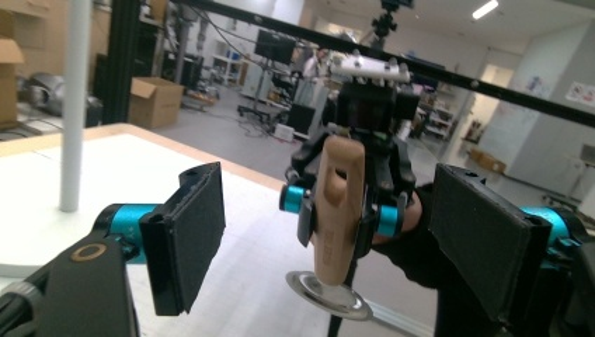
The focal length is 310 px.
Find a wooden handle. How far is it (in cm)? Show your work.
Location: (340, 191)
Opposite edges: (316, 209), (361, 212)
Size in pixels = sqrt((361 - 316)^2 + (212 - 209)^2) = 45 px
Real size: about 2.1 cm
Depth = focal length * real size / size in pixels = 310 * 2.1 / 45 = 14.5 cm
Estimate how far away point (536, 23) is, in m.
4.433
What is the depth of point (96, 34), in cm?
275.5
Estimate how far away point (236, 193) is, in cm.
54.9
